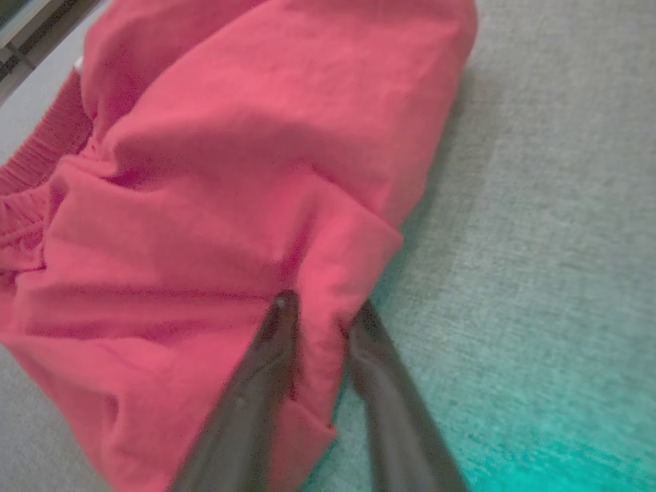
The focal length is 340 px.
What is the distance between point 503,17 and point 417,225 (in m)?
0.092

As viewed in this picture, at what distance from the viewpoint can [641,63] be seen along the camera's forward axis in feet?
0.331

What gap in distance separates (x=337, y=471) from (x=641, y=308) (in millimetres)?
80

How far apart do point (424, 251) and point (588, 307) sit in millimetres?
40

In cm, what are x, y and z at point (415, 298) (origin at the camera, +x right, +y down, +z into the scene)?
(2.4, 1.5, 9.2)

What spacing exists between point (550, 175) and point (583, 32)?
0.059m

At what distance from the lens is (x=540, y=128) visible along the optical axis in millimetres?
102

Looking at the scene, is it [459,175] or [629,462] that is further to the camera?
[459,175]

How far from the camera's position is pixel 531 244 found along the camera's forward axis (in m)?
0.087

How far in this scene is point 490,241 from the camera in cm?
9.2

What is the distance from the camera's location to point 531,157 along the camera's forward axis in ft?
0.323

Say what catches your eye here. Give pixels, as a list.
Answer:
- garment (220, 171)

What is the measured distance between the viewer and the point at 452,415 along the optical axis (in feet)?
0.251

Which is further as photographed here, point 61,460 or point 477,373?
point 61,460

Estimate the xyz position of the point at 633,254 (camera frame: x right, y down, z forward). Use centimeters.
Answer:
(7.1, 0.2, 7.8)

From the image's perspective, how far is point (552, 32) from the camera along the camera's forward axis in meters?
0.118

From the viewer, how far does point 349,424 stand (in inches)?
3.29

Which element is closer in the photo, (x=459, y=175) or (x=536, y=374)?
(x=536, y=374)
